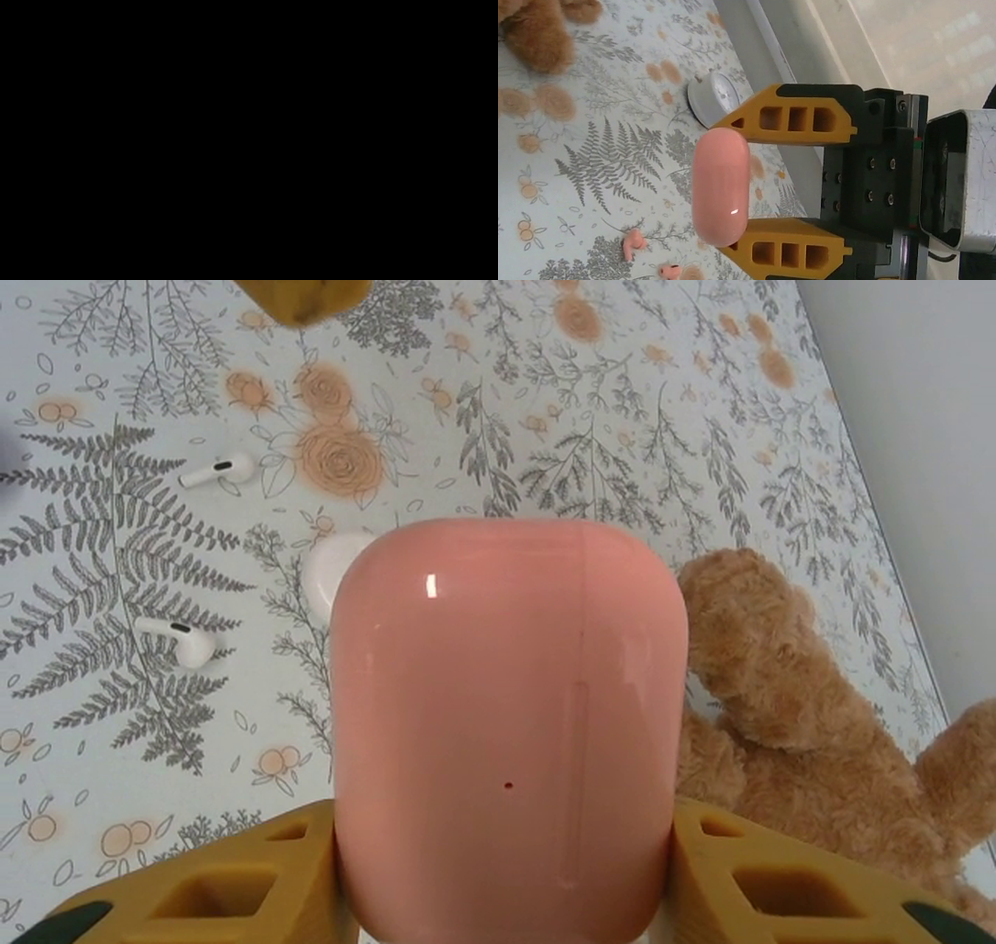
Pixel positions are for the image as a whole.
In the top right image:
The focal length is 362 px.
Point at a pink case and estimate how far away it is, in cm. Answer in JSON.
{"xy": [720, 184], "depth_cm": 12.3}
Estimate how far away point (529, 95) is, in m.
0.330
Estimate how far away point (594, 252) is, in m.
0.322
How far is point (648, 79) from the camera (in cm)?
48.3
